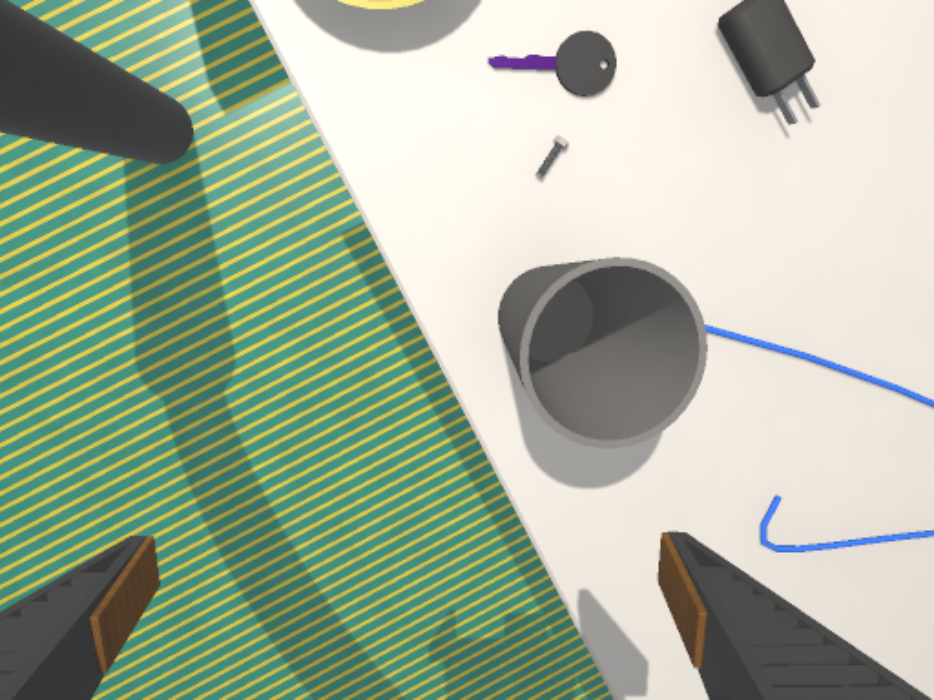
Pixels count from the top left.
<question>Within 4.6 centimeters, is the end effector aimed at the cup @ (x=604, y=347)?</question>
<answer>Nope.</answer>
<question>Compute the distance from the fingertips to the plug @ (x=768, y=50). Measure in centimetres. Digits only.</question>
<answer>30.4</answer>
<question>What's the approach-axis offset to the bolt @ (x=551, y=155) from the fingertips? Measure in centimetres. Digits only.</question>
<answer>24.8</answer>
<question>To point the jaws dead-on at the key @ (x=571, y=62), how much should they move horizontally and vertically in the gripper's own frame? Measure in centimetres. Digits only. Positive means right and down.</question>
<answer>6.0, -9.1</answer>
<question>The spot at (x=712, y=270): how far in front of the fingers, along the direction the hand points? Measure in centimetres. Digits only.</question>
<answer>25.7</answer>
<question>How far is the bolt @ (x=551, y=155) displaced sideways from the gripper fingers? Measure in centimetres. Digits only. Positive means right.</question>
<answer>5.1</answer>
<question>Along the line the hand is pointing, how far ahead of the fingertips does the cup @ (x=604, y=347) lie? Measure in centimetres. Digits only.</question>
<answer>22.2</answer>
